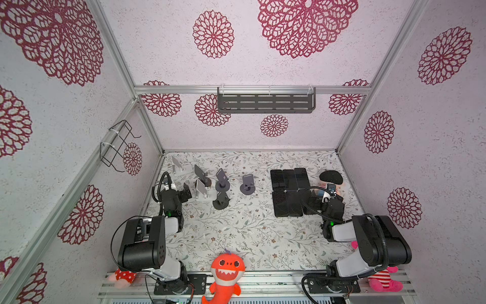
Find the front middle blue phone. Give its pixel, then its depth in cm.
(289, 176), 109.7 cm
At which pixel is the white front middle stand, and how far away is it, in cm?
(201, 188), 98.2 cm
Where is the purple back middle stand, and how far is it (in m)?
(247, 188), 1.004 m
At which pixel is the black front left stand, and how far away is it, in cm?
(222, 201), 95.2 cm
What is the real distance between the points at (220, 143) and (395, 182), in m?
0.957
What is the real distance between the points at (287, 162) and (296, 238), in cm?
47.9
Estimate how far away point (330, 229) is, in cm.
71.3
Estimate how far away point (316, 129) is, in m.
1.165
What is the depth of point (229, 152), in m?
1.252
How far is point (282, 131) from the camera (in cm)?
118.9
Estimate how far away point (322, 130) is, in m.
1.166
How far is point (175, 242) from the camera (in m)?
0.865
